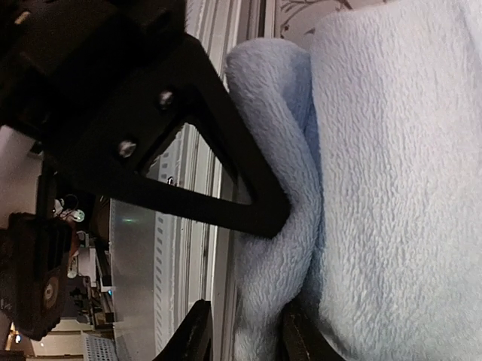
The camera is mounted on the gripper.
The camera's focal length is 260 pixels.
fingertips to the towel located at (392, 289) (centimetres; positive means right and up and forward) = [4.7, 2.6, -1.6]
